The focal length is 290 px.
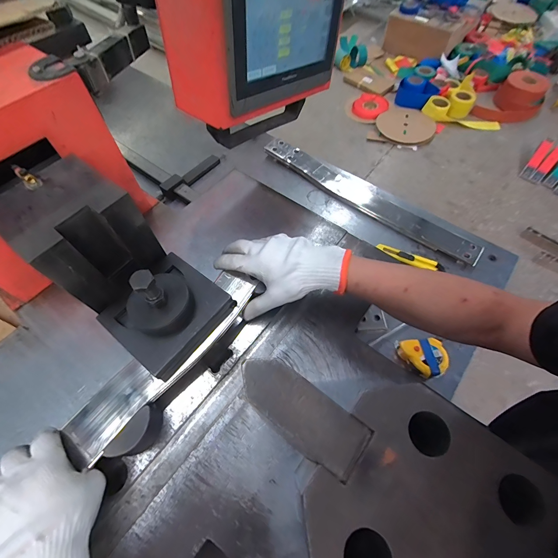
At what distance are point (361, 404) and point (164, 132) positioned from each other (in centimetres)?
93.7

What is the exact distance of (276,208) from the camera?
52.3 centimetres

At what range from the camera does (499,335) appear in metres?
0.322

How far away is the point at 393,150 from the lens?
7.732 ft

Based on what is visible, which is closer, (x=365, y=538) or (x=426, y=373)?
(x=365, y=538)

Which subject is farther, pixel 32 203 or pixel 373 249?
pixel 373 249

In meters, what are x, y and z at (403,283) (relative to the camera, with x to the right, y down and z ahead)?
(0.148, 0.005, 0.351)

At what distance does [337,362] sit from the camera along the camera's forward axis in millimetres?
389

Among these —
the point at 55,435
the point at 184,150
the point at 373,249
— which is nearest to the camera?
the point at 55,435

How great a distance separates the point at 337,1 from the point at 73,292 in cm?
49.1

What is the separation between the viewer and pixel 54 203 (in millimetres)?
316

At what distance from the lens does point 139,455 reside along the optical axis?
340mm

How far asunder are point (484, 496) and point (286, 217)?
42.4cm

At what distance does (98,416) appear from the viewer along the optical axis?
33.3 centimetres

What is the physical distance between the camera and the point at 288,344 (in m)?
0.402

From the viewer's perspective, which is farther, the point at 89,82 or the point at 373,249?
the point at 373,249

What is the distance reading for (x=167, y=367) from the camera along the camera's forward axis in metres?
0.348

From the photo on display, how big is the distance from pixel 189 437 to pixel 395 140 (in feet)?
8.725

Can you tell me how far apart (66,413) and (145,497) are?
0.461ft

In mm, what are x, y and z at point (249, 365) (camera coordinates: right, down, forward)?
(-23, 69, 234)

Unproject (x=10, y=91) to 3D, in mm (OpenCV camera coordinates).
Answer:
(-292, -204, 319)

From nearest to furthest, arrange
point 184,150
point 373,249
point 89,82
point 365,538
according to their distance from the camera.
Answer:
point 365,538, point 89,82, point 373,249, point 184,150

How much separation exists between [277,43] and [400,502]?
0.460 metres
